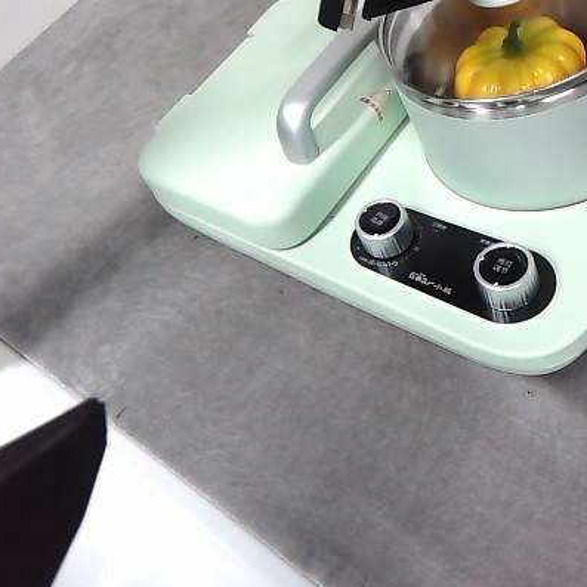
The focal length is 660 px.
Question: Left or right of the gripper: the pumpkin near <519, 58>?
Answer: right

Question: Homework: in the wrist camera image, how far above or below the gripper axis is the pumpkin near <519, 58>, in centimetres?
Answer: up 3.9 centimeters

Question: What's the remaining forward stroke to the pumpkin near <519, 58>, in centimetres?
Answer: 31.3 centimeters

